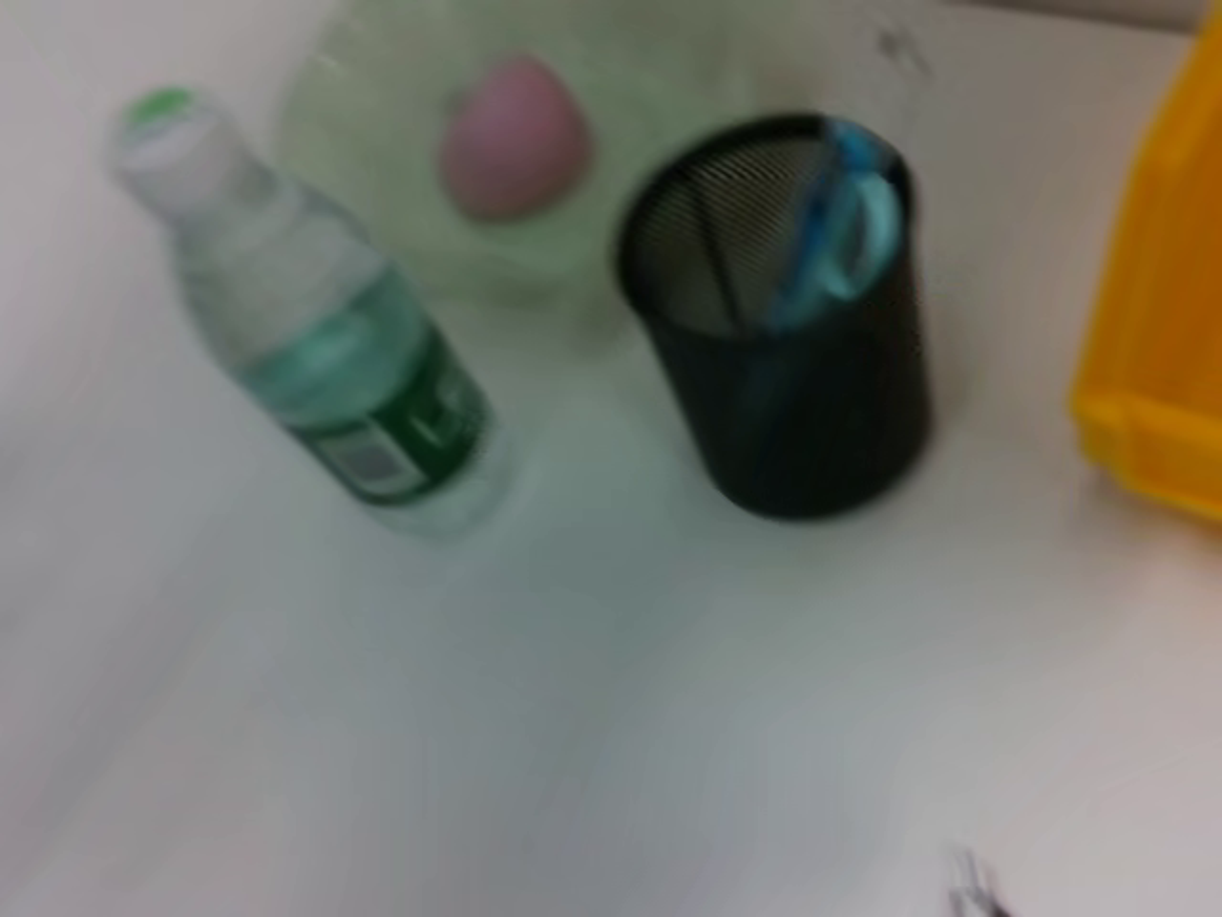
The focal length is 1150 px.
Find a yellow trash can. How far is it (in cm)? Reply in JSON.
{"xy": [1156, 365], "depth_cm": 33.3}
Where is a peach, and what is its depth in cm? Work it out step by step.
Location: (512, 134)
Opposite edges: (453, 199), (570, 96)
Apparent span = √((570 − 453)² + (199 − 96)²) = 156 px
Physical span ≈ 6.5 cm
Depth = focal length × physical span / apparent span = 1150 × 6.5 / 156 = 47.9 cm
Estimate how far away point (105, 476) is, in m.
0.480
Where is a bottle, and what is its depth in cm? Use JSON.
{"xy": [327, 325], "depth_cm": 33.0}
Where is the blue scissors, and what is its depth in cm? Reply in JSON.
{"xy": [841, 218], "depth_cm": 32.1}
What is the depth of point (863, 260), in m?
0.306
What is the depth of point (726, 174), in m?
0.346
